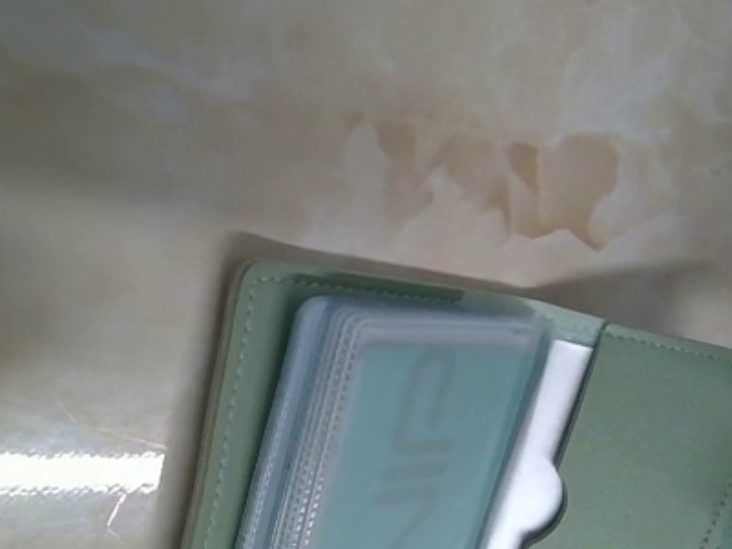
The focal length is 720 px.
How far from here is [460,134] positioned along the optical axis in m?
0.155

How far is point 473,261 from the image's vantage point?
0.166 metres

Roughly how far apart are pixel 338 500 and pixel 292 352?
1.33 inches

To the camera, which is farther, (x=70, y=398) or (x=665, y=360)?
(x=665, y=360)

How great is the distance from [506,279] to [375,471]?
0.057m

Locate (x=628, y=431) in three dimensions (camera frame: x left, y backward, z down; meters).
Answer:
(-0.069, -0.189, 0.042)

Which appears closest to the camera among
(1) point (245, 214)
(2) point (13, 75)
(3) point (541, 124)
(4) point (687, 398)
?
(2) point (13, 75)

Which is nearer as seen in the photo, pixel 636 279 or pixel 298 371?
pixel 298 371

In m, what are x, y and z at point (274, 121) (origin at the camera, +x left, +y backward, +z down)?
(0.016, -0.129, -0.027)

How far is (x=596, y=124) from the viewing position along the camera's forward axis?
178 mm

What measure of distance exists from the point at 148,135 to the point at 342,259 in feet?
0.150

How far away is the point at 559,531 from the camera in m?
0.192

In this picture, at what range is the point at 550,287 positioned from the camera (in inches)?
7.26

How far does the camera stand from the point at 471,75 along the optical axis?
152 millimetres

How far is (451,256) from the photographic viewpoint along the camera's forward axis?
0.532ft

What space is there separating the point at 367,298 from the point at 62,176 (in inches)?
2.48

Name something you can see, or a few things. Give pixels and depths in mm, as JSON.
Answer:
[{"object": "teal card", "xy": [406, 502], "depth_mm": 157}]

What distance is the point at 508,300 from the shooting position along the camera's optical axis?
0.175m
